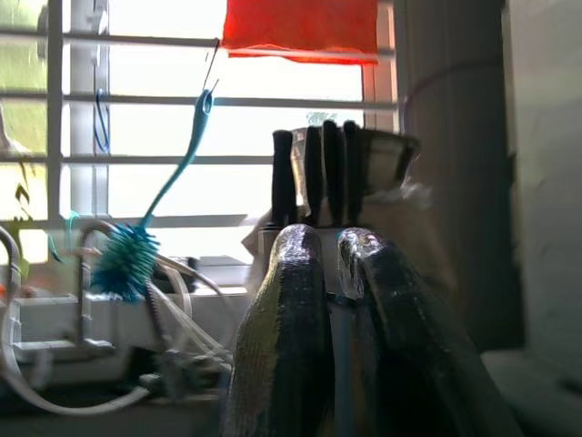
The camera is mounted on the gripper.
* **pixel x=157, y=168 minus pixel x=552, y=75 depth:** 17.2 cm.
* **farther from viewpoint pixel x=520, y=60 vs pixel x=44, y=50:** Pixel x=44, y=50.
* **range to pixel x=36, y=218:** 58.2 cm.
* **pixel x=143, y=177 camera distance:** 64.0 cm.
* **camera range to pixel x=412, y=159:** 50.8 cm.
